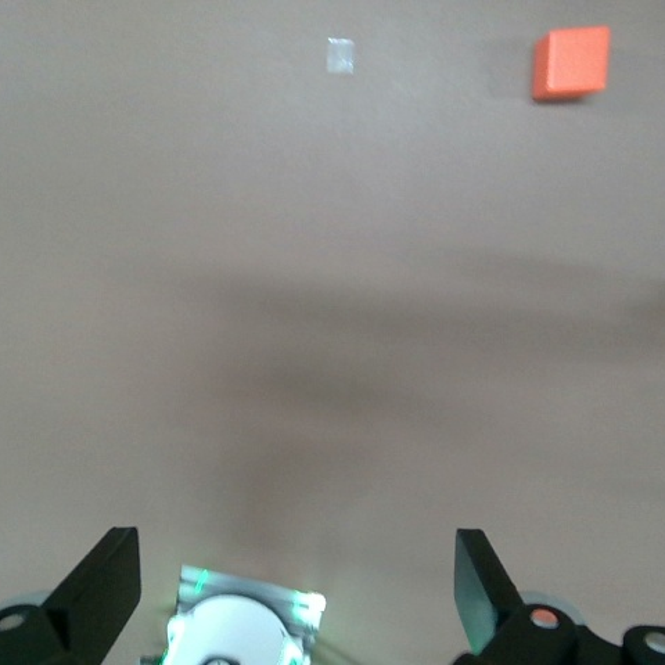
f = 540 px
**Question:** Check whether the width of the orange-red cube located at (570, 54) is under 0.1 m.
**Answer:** yes

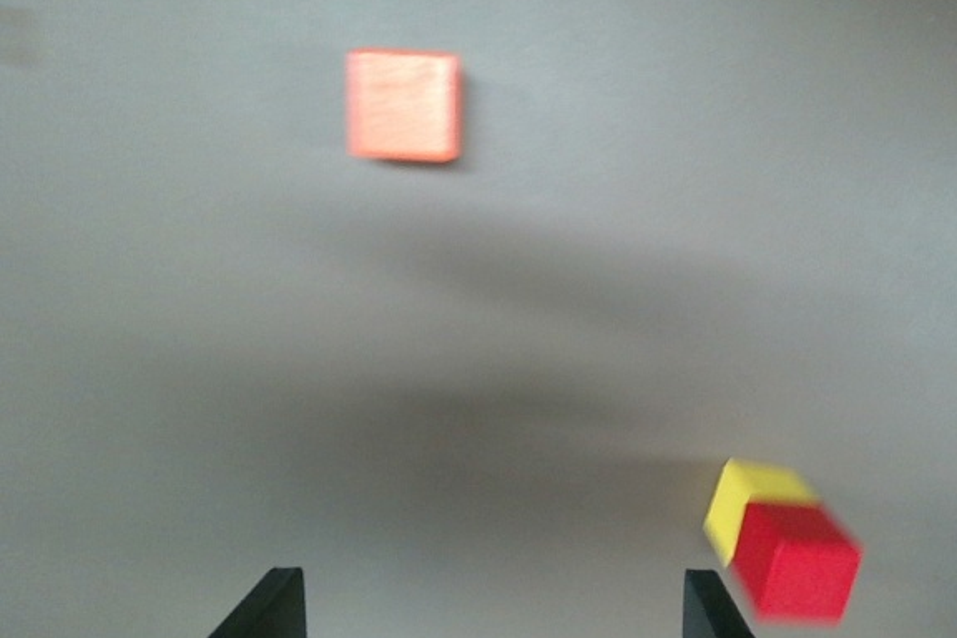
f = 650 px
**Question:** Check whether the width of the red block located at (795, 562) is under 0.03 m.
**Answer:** no

